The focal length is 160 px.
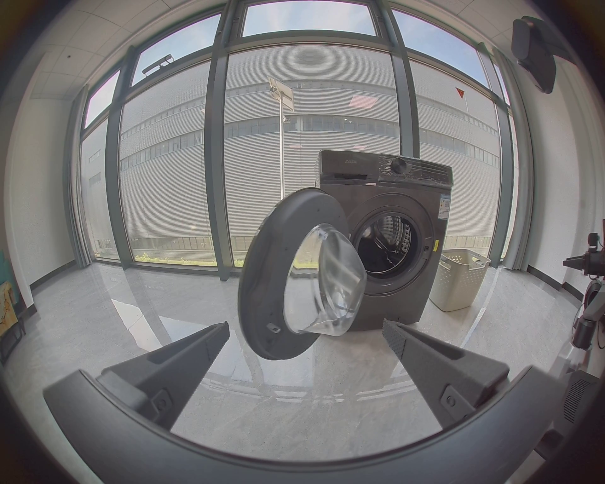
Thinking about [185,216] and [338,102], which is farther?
[185,216]

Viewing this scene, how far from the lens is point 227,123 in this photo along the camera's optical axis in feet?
3.389

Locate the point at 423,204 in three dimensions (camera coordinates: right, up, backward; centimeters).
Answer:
(48.4, 14.9, -55.5)

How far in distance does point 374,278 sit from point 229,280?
1.114 meters

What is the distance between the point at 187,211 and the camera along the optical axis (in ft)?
4.092

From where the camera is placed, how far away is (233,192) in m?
1.200

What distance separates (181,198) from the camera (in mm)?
1212

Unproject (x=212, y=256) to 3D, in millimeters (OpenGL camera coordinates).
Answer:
(-815, -137, -1377)

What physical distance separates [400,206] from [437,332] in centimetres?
73.3

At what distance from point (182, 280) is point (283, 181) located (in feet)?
3.978

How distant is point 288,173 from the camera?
114.7 centimetres

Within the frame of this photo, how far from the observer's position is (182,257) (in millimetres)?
1402

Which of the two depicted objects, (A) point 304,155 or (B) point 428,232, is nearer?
(B) point 428,232

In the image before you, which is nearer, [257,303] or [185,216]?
[257,303]

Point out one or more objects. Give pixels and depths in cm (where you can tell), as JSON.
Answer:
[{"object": "basket", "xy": [459, 277]}, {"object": "open door", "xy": [296, 277], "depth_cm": 30.8}, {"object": "washer", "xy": [390, 239]}]

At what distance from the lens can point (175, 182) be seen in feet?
3.830

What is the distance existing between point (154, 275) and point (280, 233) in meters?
1.779

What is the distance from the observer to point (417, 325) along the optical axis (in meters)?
0.745
